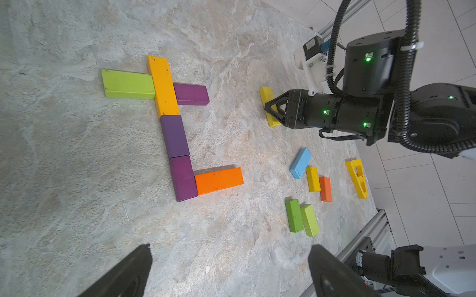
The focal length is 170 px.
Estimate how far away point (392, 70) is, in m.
0.218
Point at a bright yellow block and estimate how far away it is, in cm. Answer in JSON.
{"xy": [265, 91], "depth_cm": 37.8}
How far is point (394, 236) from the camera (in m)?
0.627
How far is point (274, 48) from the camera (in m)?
0.464
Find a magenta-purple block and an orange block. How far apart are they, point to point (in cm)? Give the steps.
Magenta-purple block: at (181, 163), depth ~ 23.6 cm
Orange block: at (212, 182), depth ~ 25.5 cm
Offset across the image ~ 5.0 cm
Depth offset = 25.5 - 23.6 = 1.9 cm
Distance = sqrt(offset across the image**2 + depth offset**2) = sqrt(5.0**2 + 1.9**2) = 5.3 cm
